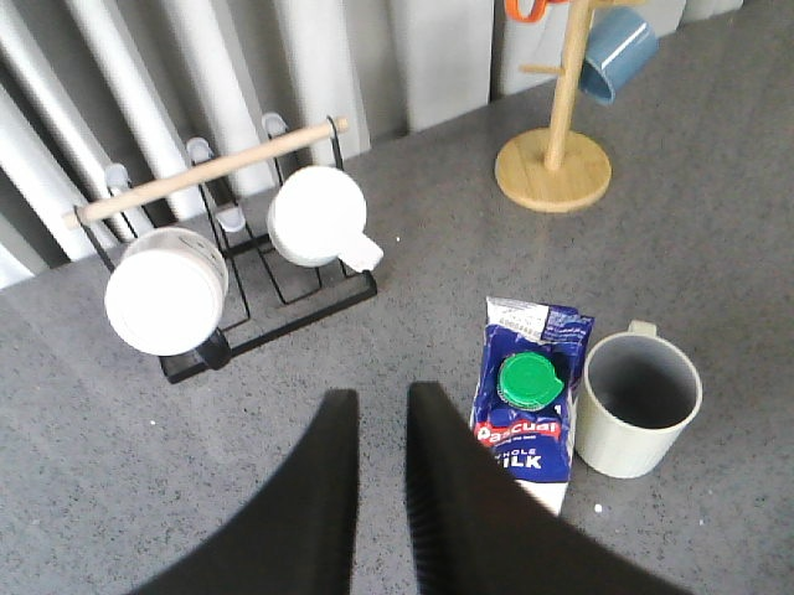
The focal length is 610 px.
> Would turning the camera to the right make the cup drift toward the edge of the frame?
no
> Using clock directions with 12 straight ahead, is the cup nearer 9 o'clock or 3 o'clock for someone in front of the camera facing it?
9 o'clock
